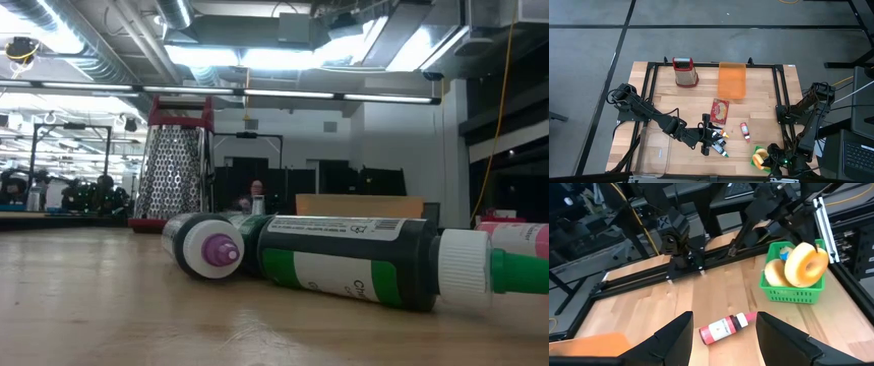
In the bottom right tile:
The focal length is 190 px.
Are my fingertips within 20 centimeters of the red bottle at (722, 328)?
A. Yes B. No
B.
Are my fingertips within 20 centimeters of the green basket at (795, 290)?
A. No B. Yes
A.
